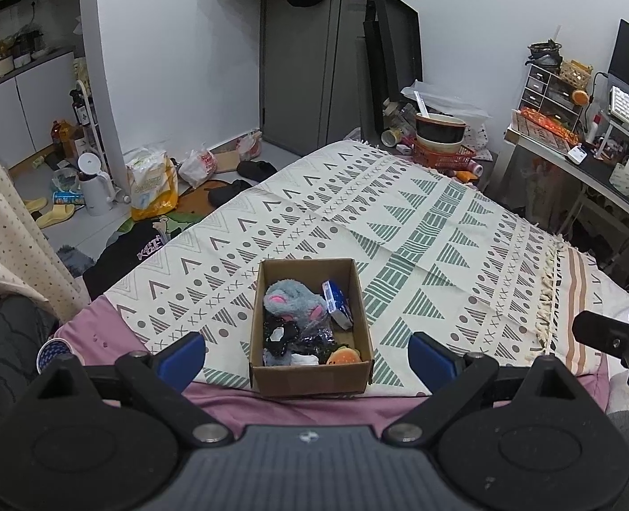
Input: closer to camera: pixel (x=65, y=311) or pixel (x=179, y=162)?
Output: Pixel (x=65, y=311).
Input: closer to camera: pixel (x=389, y=190) or pixel (x=518, y=462)?
Output: Pixel (x=518, y=462).
Input: closer to camera: pixel (x=487, y=385) or pixel (x=353, y=308)?
Output: Pixel (x=487, y=385).
Input: Report the depth value at pixel (x=559, y=376).
Output: Depth: 7.1 cm.
Input: What distance separates pixel (x=353, y=308) from pixel (x=65, y=311)?
Output: It's about 71.9 cm.
Input: Could you work out the distance between pixel (x=559, y=376) and pixel (x=389, y=190)?
Output: Best guess: 81.0 cm.
